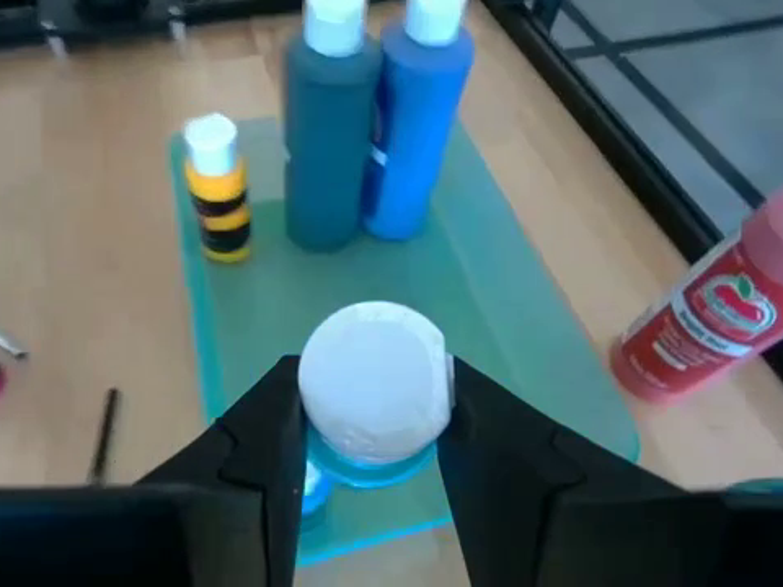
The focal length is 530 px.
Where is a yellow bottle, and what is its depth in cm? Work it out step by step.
Position in the image: (214, 168)
Endpoints: (190, 192), (245, 184)
Size in pixels = √((245 − 190)² + (192 − 184)²) = 56 px
Physical size ≈ 3.1 cm
Distance from the camera = focal length × physical size / size in pixels = 530 × 3.1 / 56 = 29.3 cm
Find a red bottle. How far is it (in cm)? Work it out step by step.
Position in the image: (769, 279)
Endpoints: (716, 248), (774, 341)
Size in pixels = √((774 − 716)² + (341 − 248)²) = 110 px
Physical size ≈ 4.9 cm
Distance from the camera = focal length × physical size / size in pixels = 530 × 4.9 / 110 = 23.6 cm
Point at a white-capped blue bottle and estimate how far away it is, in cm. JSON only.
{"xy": [428, 41], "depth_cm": 25.5}
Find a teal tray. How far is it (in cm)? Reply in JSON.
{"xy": [467, 274], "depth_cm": 35.7}
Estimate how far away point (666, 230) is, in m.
0.381
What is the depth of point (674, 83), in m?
1.847
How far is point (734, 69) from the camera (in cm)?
189.9
